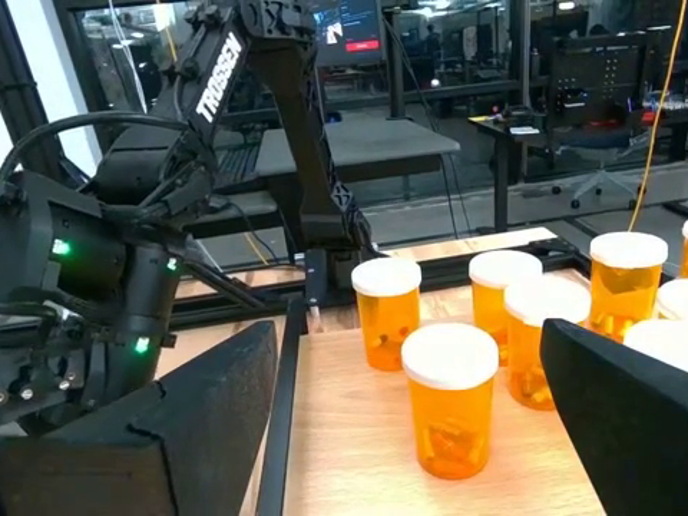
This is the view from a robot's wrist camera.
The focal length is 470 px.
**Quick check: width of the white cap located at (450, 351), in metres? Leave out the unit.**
0.04

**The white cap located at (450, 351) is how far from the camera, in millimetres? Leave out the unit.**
221

